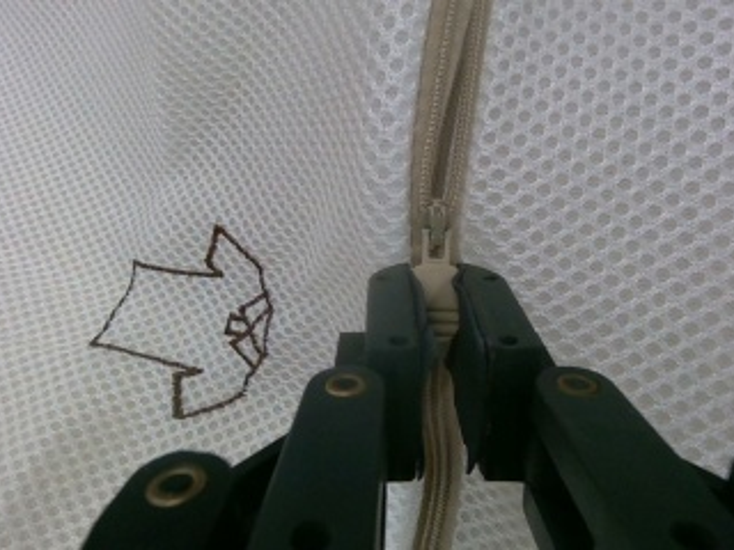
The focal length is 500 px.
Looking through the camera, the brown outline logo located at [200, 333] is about 0.17m away.
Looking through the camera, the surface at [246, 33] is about 0.15m away.
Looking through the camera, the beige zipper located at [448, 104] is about 0.11m away.
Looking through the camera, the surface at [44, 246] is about 0.19m away.
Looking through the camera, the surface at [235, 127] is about 0.16m away.
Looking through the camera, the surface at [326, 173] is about 0.13m away.
